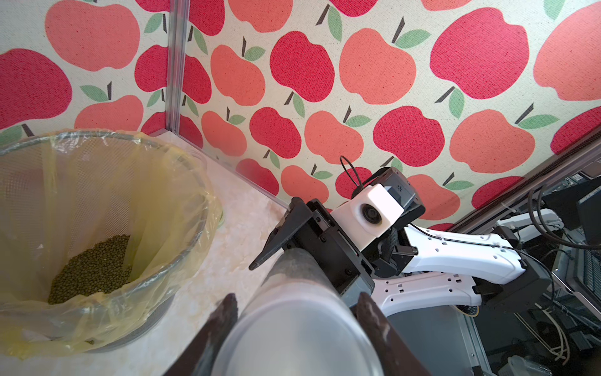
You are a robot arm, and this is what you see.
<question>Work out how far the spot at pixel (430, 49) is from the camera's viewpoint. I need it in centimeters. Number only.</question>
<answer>46.6</answer>
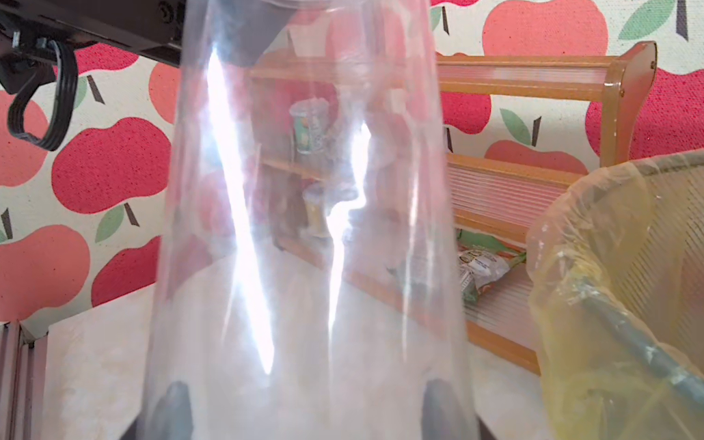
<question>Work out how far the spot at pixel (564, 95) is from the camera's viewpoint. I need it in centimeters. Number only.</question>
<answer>37.8</answer>
